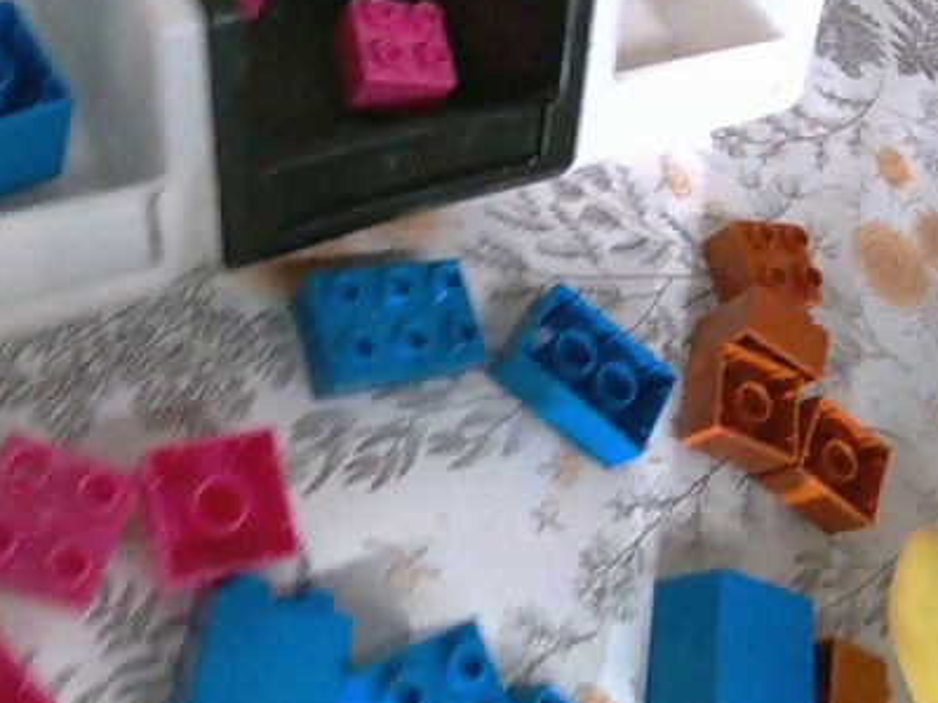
(1) Suppose the frame gets spun around a half turn. Would the magenta-pink lego at pixel column 41, row 530 then be to the left or right of the pink lego at pixel column 217, row 490?
Solution: Right
(2) If the pink lego at pixel column 217, row 490 and the magenta-pink lego at pixel column 41, row 530 are sorted by x with reverse=True, which ends up last, the pink lego at pixel column 217, row 490 or the magenta-pink lego at pixel column 41, row 530?
Solution: The magenta-pink lego
